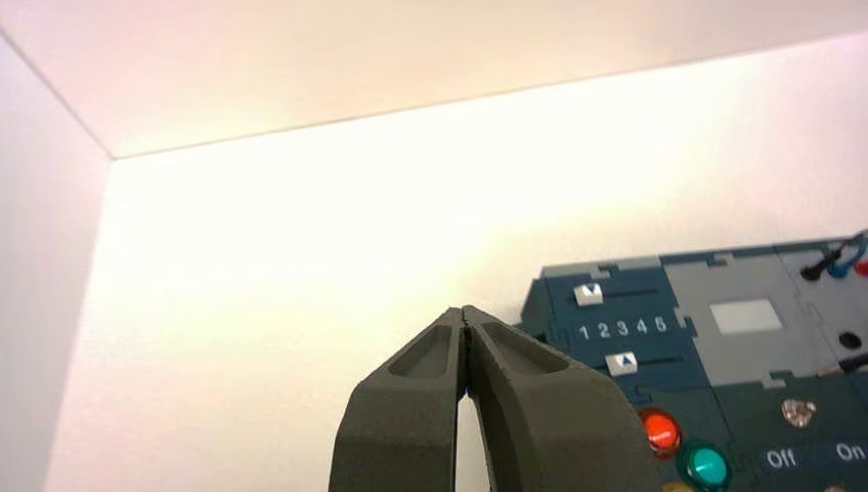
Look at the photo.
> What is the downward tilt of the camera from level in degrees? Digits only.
59
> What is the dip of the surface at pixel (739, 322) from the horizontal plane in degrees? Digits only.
1
